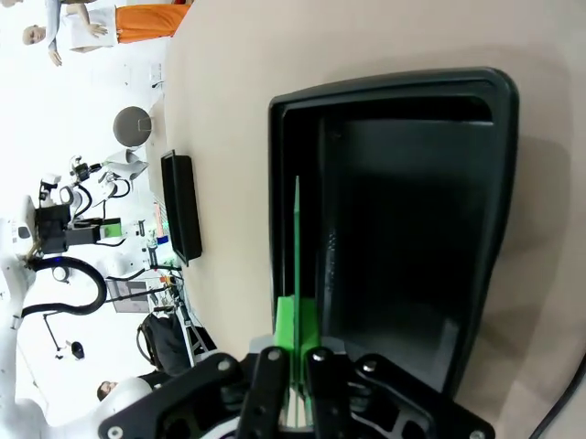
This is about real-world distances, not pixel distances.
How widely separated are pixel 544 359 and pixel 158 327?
1.950 metres

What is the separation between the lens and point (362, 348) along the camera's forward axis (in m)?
0.189

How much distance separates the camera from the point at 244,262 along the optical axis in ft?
1.155

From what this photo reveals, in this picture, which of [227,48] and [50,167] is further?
[50,167]

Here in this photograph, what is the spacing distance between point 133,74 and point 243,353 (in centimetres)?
312.7

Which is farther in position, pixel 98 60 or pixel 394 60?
pixel 98 60

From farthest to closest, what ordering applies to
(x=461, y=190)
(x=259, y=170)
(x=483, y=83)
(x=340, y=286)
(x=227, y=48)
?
(x=227, y=48), (x=259, y=170), (x=340, y=286), (x=461, y=190), (x=483, y=83)

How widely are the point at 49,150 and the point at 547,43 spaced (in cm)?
332.1

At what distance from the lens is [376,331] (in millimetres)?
175

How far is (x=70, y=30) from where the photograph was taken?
61.09 inches

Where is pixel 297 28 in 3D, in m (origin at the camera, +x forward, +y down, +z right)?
(0.192, -0.134, 0.003)

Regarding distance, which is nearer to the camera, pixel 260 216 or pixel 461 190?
pixel 461 190

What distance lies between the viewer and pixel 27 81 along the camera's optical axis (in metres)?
2.081

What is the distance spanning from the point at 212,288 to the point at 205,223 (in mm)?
108

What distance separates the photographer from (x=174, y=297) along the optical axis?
1824mm

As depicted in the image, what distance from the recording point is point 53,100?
2.279m

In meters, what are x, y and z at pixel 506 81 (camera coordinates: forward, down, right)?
(0.068, -0.039, 0.057)

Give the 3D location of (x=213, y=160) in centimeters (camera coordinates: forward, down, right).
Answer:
(39.2, -8.5, -9.7)

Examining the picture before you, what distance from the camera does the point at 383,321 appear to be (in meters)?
0.170

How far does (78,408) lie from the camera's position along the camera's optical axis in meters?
2.442

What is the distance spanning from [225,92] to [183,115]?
0.721 feet

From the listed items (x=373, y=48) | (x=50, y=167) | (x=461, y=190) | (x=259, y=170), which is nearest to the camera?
(x=461, y=190)

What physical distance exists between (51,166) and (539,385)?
333.3 centimetres
